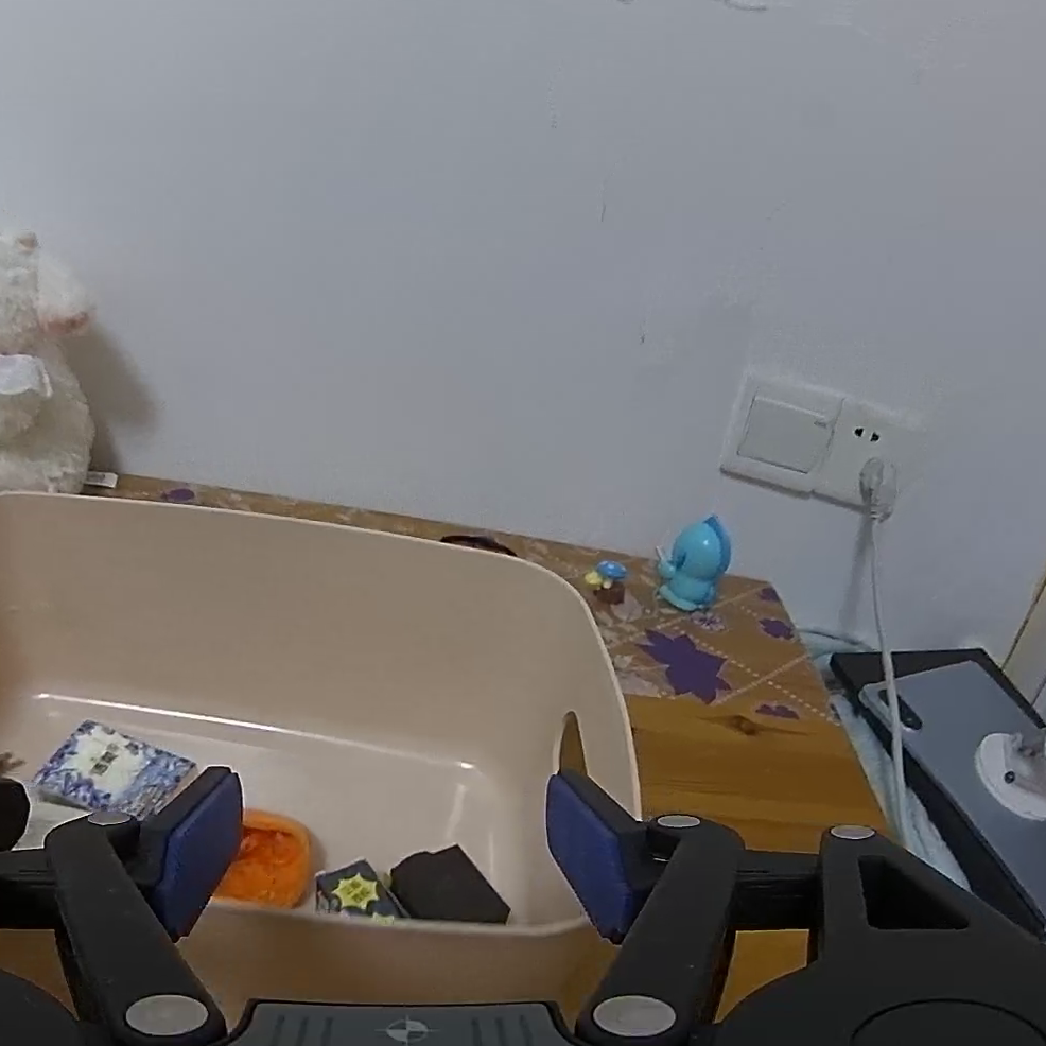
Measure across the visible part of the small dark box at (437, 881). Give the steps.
Physical span ≈ 4.0 cm
Edge pixels: (390, 878), (492, 886)
Span in pixels = √((492 - 390)² + (886 - 878)²) = 102 px
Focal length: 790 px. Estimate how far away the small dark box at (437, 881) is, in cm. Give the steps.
Depth = focal length · physical span / span in pixels = 790 · 4.0 / 102 = 31.0 cm
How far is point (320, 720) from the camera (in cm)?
39.2
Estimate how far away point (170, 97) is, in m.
0.48
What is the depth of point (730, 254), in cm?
51.1
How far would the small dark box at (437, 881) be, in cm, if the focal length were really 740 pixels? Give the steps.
Depth = focal length · physical span / span in pixels = 740 · 4.0 / 102 = 29.0 cm
